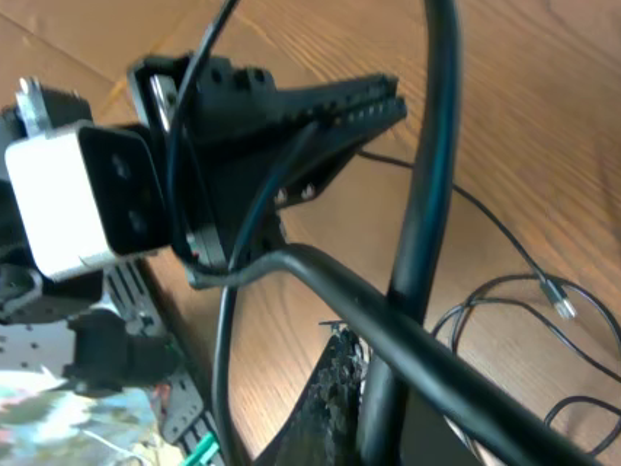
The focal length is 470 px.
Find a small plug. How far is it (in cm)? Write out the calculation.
Location: (551, 289)
Edges: (545, 279), (572, 318)
Span in the image = sqrt((572 - 545)**2 + (318 - 279)**2) = 47 px
Actual span ~ 4.2 cm
Distance = focal length * actual span / span in the image = 470 * 4.2 / 47 = 42.0 cm
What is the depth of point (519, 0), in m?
0.57
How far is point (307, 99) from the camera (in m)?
0.18
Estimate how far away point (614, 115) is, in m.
0.47
